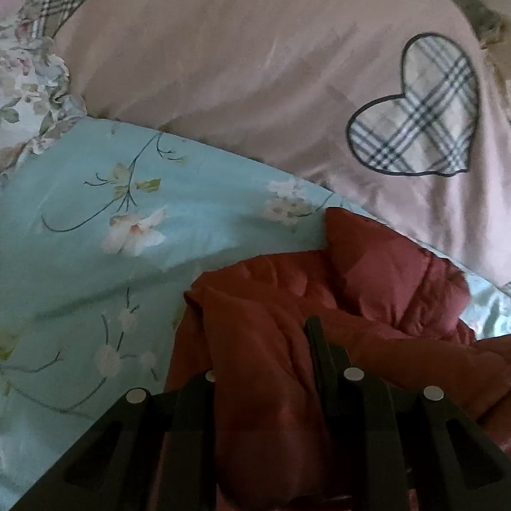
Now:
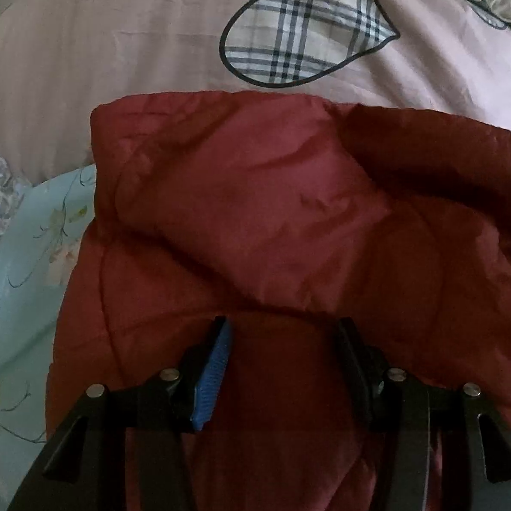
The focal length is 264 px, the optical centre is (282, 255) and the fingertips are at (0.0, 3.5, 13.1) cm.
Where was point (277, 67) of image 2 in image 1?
[378, 155]
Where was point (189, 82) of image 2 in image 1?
[312, 126]
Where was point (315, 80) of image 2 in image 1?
[395, 175]
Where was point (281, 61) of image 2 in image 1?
[384, 152]
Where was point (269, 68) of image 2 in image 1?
[373, 152]
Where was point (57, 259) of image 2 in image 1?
[119, 224]
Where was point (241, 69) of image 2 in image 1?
[355, 142]
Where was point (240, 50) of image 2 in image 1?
[364, 128]
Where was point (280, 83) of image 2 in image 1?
[372, 166]
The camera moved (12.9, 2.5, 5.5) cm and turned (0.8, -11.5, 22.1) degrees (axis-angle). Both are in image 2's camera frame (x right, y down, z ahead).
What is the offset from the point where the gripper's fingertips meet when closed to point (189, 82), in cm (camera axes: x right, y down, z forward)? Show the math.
In image 1: (312, 126)
Lens distortion: too large to triangulate
Depth ~ 22.4 cm
Right of the camera ~ -9.9 cm
Down from the camera ~ -18.4 cm
From the fingertips = (right, down, depth) - fingertips = (-9.9, -18.4, 22.4) - (0.0, 3.5, 13.1) = (-9.9, -21.9, 9.3) cm
Between the fingers? no
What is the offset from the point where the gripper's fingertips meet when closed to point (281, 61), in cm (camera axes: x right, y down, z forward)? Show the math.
In image 1: (384, 152)
Lens distortion: too large to triangulate
Depth ~ 22.1 cm
Right of the camera ~ -0.2 cm
Down from the camera ~ -20.2 cm
From the fingertips = (right, down, depth) - fingertips = (-0.2, -20.2, 22.1) - (0.0, 3.5, 13.1) = (-0.2, -23.7, 9.0) cm
Between the fingers? no
